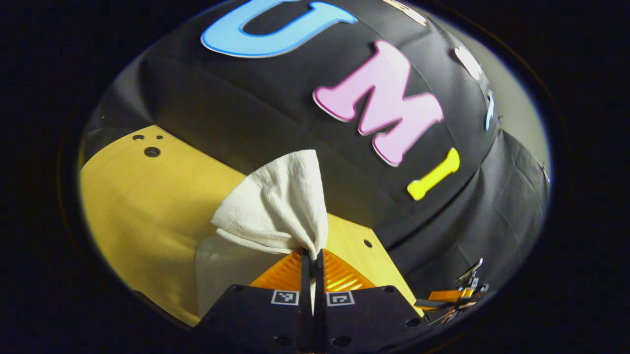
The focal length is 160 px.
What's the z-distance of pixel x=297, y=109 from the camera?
294 millimeters or so.
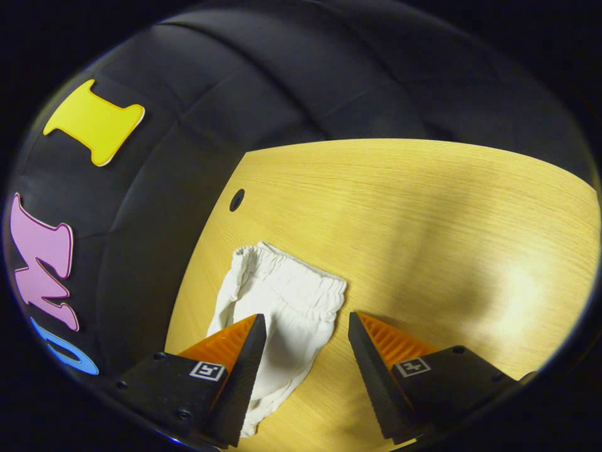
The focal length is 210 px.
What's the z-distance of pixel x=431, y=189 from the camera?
144 millimeters or so.
